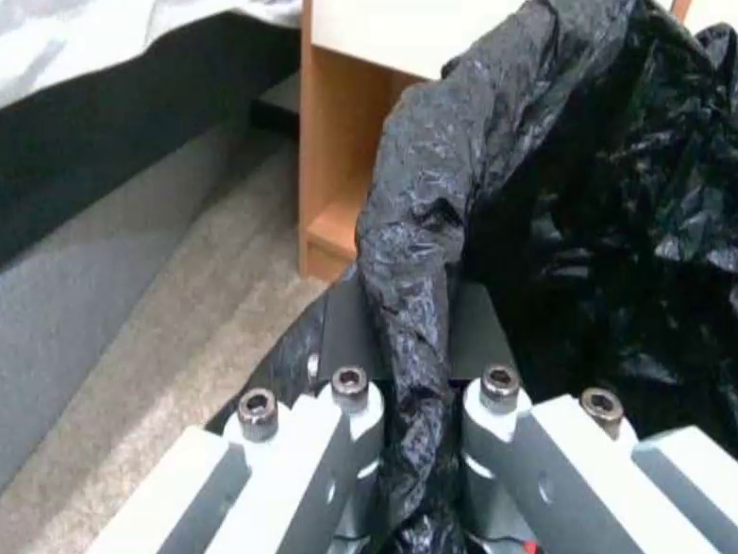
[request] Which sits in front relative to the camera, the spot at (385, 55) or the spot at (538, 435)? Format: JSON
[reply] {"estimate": "spot at (538, 435)"}
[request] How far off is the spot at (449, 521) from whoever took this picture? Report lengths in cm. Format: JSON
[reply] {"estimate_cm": 9.3}
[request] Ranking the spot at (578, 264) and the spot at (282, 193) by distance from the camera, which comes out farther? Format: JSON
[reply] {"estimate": "spot at (282, 193)"}
